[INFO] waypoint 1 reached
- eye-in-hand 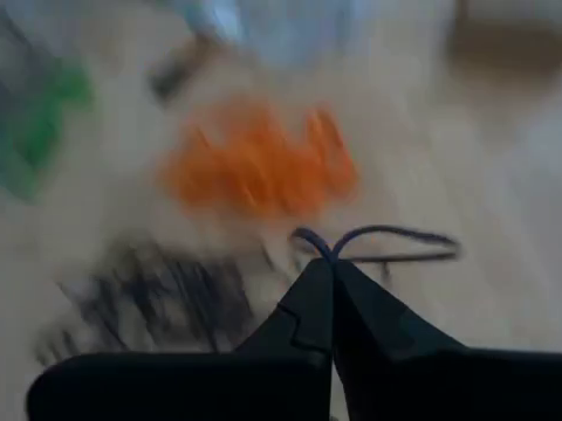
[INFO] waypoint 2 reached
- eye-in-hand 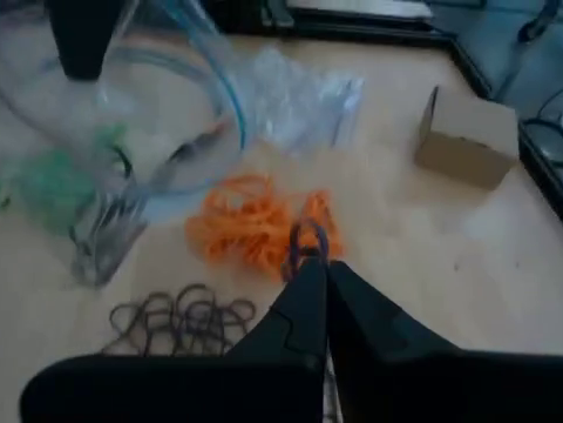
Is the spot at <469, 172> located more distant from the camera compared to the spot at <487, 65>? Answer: no
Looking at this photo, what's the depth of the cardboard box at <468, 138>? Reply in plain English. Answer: The cardboard box at <468, 138> sits 433 millimetres from the camera.
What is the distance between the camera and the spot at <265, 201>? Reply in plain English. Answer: The camera is separated from the spot at <265, 201> by 381 millimetres.
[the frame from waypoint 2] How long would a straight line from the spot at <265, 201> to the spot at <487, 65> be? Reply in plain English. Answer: Measured in 3D, the distance from the spot at <265, 201> to the spot at <487, 65> is 2488 millimetres.
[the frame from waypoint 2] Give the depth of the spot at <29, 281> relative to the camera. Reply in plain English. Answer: The scene depth at the spot at <29, 281> is 315 millimetres.
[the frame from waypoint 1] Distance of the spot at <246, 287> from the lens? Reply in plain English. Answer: Looking through the camera, the spot at <246, 287> is about 246 millimetres away.
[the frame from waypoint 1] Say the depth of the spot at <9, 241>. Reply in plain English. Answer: In camera coordinates, the spot at <9, 241> has a depth of 270 millimetres.
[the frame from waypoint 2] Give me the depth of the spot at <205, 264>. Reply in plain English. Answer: The distance from the camera to the spot at <205, 264> comes out to 347 millimetres.
